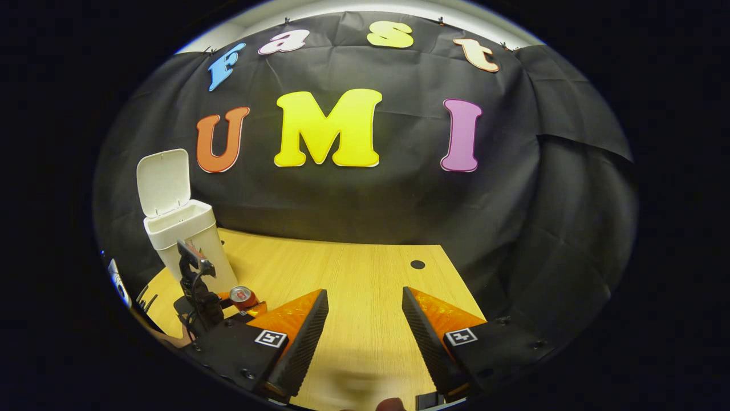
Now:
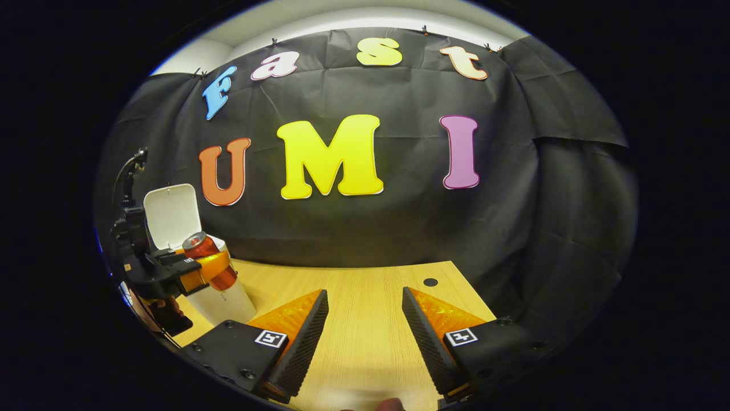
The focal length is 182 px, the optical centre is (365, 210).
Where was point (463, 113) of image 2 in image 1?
[469, 99]
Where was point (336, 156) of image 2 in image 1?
[334, 126]
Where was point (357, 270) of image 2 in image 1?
[344, 245]
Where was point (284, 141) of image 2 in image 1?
[283, 109]
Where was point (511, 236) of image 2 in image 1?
[504, 228]
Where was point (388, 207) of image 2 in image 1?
[382, 182]
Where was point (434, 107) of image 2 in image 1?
[440, 90]
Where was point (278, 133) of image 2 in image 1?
[278, 102]
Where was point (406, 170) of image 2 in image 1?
[403, 147]
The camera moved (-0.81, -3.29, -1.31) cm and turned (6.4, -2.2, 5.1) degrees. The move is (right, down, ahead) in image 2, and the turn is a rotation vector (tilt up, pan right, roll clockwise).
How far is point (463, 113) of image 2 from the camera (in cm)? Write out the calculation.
Match in image 1: (469, 99)
Lens distortion: too large to triangulate
Estimated depth ≈ 53.2 cm
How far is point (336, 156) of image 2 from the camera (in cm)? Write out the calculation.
Match in image 1: (334, 126)
Lens distortion: too large to triangulate
Estimated depth ≈ 57.7 cm
